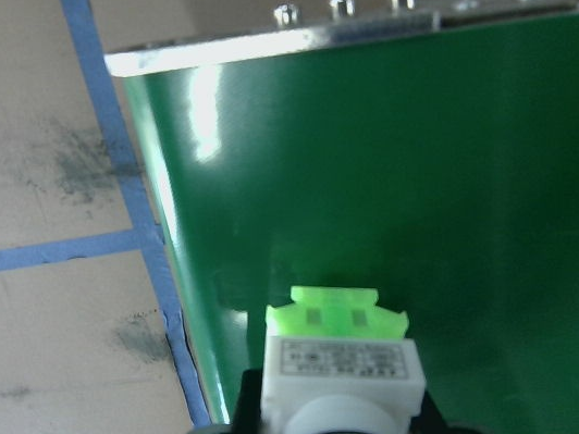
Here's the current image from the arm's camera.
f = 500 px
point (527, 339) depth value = 15.9 cm
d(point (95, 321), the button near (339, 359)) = 15.8 cm
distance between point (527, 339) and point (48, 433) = 24.5 cm
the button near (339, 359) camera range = 12.3 cm
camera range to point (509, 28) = 12.2 cm
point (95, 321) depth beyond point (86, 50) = 5.1 cm
